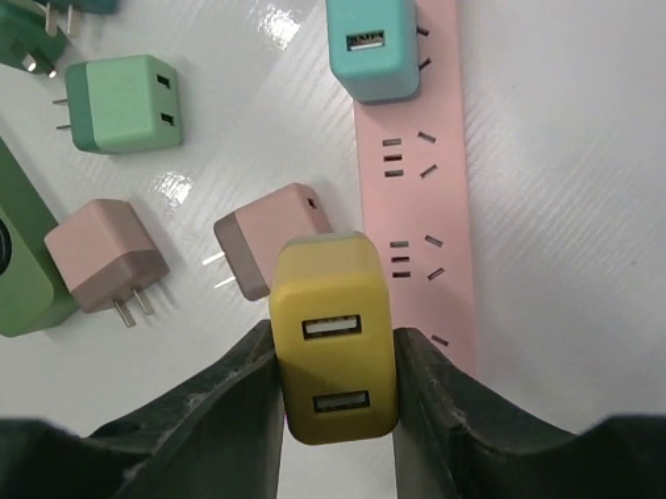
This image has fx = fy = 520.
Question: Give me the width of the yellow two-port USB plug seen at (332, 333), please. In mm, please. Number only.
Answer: 25

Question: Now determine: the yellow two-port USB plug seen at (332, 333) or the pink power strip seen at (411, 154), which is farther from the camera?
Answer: pink power strip

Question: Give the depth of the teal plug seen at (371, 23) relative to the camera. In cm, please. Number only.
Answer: 16.4

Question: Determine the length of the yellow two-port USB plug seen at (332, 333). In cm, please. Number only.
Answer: 5.1

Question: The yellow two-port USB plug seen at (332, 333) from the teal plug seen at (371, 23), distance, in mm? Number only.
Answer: 107

